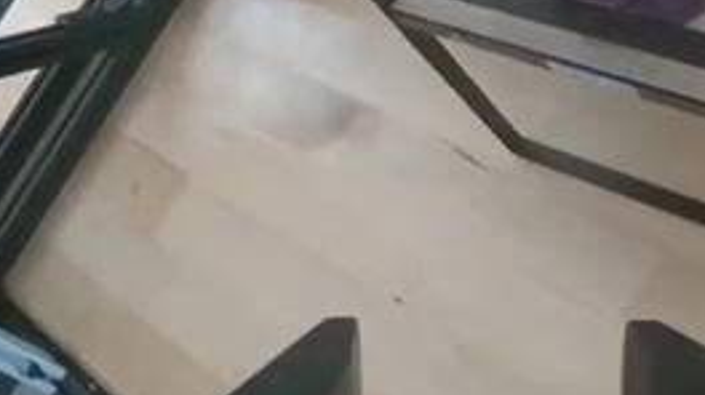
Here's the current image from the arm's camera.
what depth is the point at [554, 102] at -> It's 46.7 centimeters away.
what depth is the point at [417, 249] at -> It's 48.0 centimeters away.
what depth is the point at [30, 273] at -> It's 64.4 centimeters away.
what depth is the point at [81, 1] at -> It's 72.7 centimeters away.
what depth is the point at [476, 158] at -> It's 48.1 centimeters away.
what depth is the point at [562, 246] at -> It's 43.7 centimeters away.
